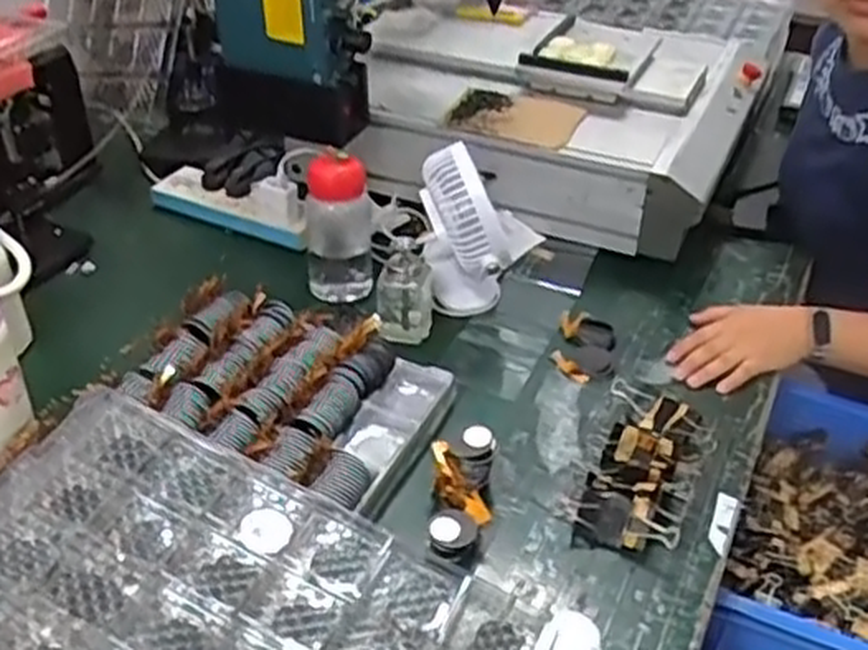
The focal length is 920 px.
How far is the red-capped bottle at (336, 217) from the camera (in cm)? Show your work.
Edges: (339, 153), (339, 303)
Physical size: about 18.0 cm
Size in the image = 303 - 153 = 150 px
Distance = focal length * physical size / size in the image = 920 * 18.0 / 150 = 110.4 cm
